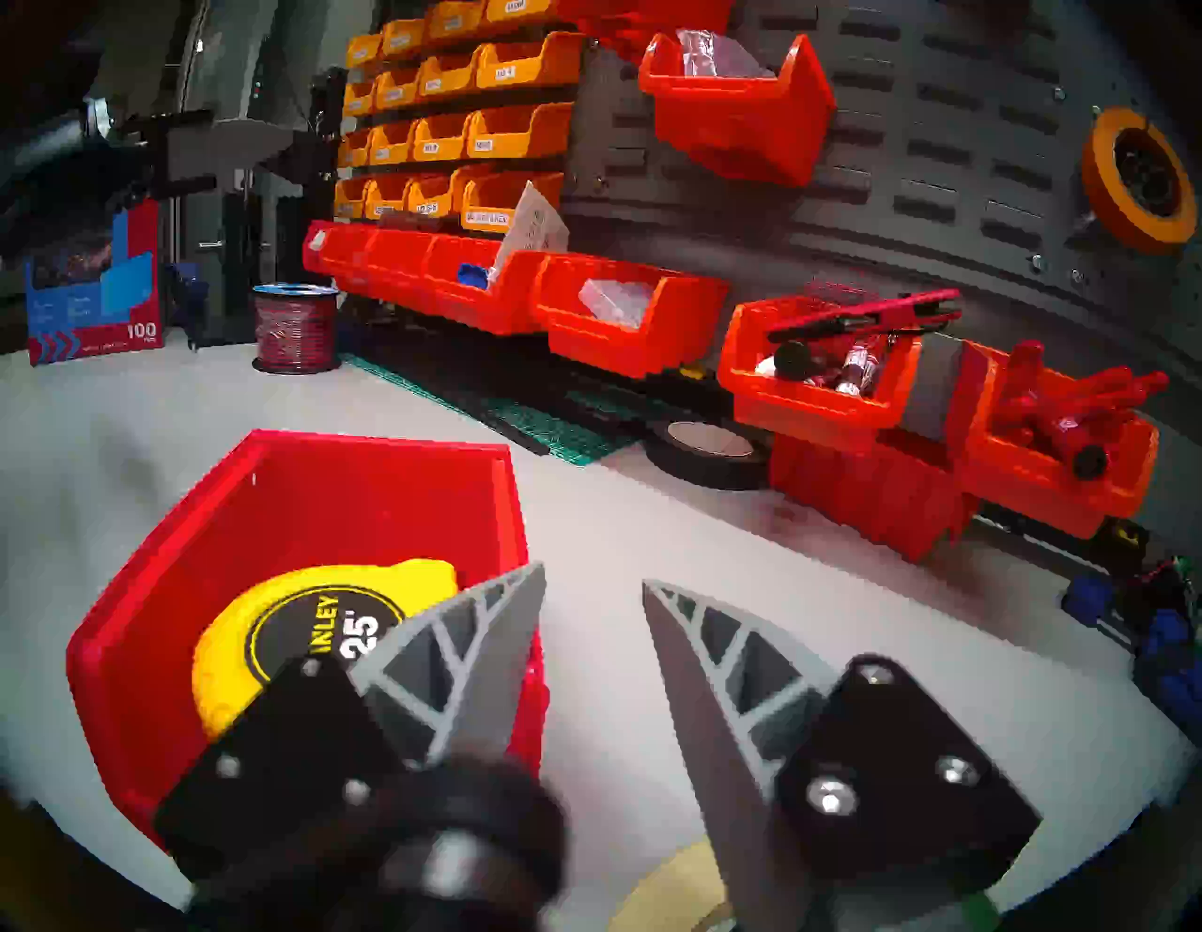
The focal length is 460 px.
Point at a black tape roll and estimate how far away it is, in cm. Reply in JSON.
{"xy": [695, 451], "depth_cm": 37.8}
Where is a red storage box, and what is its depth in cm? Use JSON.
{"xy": [406, 500], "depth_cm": 18.2}
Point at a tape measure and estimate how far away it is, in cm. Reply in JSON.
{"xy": [319, 609], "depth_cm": 12.4}
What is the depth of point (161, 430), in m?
0.30
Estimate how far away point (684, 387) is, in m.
0.58
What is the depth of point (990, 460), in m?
0.20
